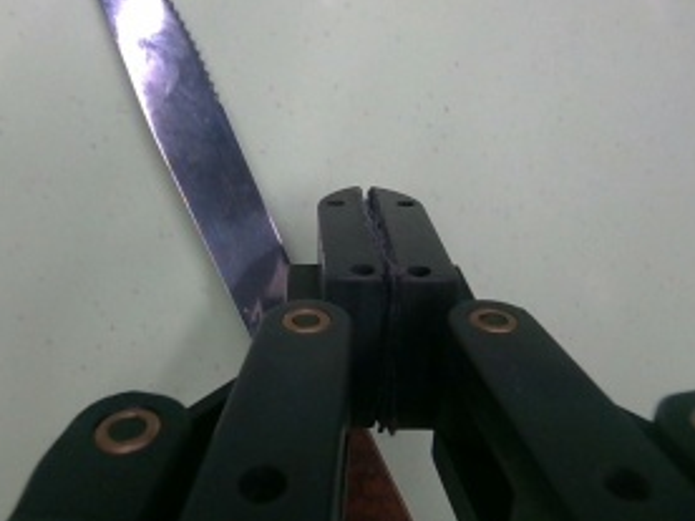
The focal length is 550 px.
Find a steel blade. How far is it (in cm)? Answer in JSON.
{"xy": [159, 51], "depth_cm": 11.6}
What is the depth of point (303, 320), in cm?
7.5
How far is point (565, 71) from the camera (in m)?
0.139
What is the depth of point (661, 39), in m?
0.148
